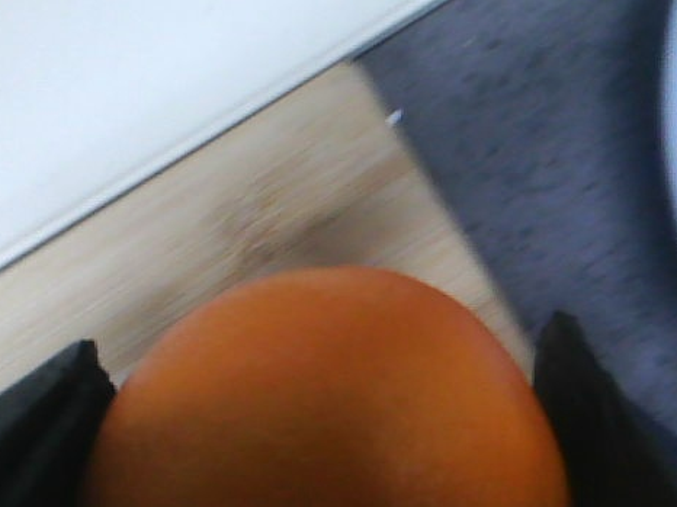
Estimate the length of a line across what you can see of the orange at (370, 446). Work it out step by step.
Real span ≈ 6.0 cm
Edge pixels: (95, 446), (555, 446)
Span in pixels = 555 - 95 = 460 px
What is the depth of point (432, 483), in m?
0.080
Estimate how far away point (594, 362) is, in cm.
9.7
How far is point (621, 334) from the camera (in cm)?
18.4
